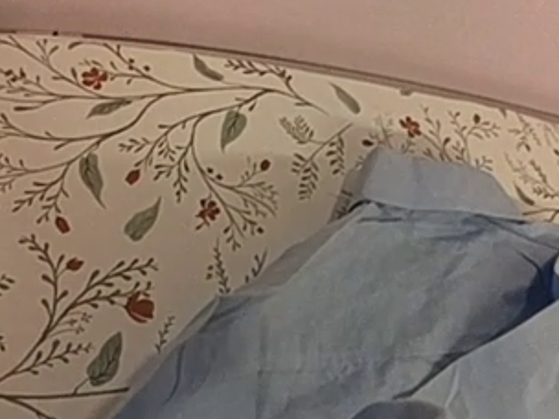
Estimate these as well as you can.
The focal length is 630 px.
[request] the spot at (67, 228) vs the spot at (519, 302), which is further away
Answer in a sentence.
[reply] Of the spot at (67, 228) and the spot at (519, 302), the more remote from the camera is the spot at (519, 302).
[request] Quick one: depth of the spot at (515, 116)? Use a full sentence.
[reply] The camera's distance to the spot at (515, 116) comes out to 21.5 inches.
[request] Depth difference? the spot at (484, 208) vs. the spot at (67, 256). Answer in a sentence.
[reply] The depth gap between the spot at (67, 256) and the farther spot at (484, 208) is 4.2 inches.
